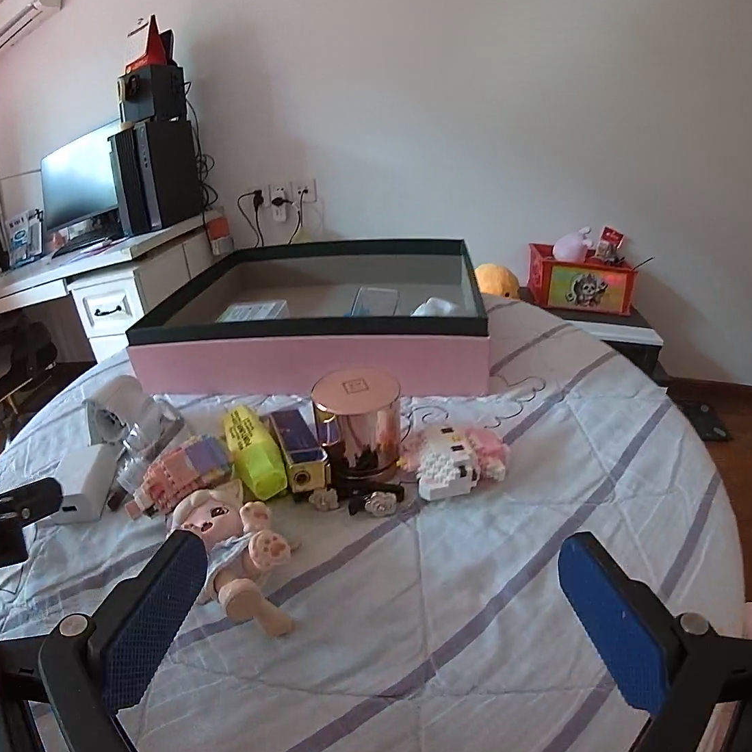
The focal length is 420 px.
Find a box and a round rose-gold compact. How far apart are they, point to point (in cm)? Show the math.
Box: pixel (180, 351), depth ≈ 28.8 cm
Round rose-gold compact: pixel (358, 425), depth ≈ 20.3 cm
Offset in the image plane ≈ 14.8 cm
Depth offset = 28.8 - 20.3 = 8.5 cm
Straight-line distance = √(offset in the image plane² + depth offset²) = √(14.8² + 8.5²) = 17.1 cm
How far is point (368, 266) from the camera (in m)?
0.462
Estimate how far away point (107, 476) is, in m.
0.219
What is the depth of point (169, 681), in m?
0.129
